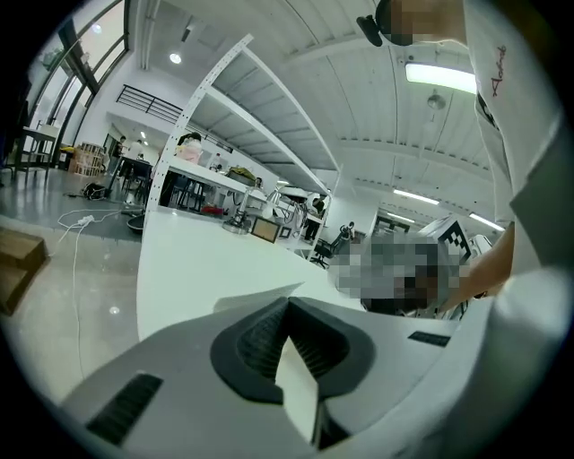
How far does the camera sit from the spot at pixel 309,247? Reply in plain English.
The depth at the spot at pixel 309,247 is 1.95m.

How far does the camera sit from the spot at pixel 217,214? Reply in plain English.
The depth at the spot at pixel 217,214 is 1.60m.

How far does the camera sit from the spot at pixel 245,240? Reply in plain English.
The depth at the spot at pixel 245,240 is 0.61m.

